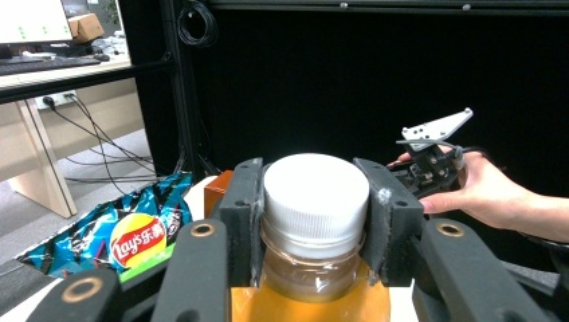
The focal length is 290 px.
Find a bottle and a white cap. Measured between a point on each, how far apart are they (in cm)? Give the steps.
Bottle: pixel (314, 289), depth ≈ 8.3 cm
White cap: pixel (317, 185), depth ≈ 8.6 cm
Difference in the image plane ≈ 3.0 cm
Depth difference = 8.6 - 8.3 = 0.3 cm
Distance = √(difference in the image plane² + depth difference²) = √(3.0² + 0.3²) = 3.0 cm
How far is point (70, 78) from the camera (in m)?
0.984
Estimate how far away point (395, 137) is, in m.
1.126
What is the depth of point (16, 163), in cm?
129.7
